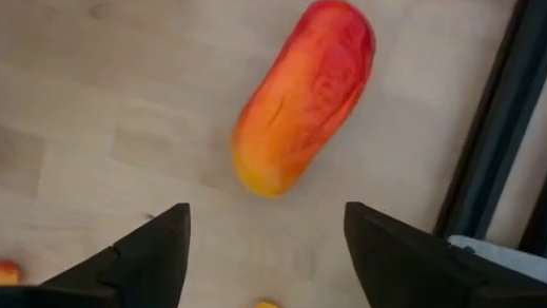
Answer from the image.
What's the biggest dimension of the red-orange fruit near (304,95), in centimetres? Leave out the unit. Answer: 11.6
